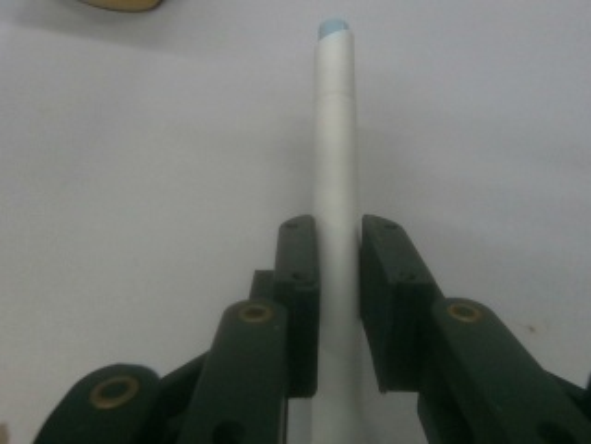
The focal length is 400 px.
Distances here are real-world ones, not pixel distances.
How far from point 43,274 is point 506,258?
0.16 metres

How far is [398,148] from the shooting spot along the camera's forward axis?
0.15m

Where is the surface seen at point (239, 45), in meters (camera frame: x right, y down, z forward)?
(-0.026, -0.081, 0.184)

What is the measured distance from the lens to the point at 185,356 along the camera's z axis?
127mm

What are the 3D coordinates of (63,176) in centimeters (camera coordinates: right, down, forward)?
(-9.2, -1.8, 16.1)

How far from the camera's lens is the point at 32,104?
179 mm

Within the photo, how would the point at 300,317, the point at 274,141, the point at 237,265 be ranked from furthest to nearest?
1. the point at 274,141
2. the point at 237,265
3. the point at 300,317

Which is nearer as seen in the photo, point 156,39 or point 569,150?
point 569,150

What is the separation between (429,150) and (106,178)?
0.413 ft

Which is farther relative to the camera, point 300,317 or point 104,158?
point 104,158

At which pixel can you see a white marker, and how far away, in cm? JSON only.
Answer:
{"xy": [335, 130], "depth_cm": 9.3}

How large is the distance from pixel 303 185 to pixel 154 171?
5.9cm

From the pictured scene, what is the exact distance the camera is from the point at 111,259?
14.3 centimetres

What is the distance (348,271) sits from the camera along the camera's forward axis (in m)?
0.09

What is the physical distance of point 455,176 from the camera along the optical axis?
14.6cm

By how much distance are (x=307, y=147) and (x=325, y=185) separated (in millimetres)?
70

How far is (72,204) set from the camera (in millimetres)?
155

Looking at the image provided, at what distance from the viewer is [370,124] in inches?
6.26
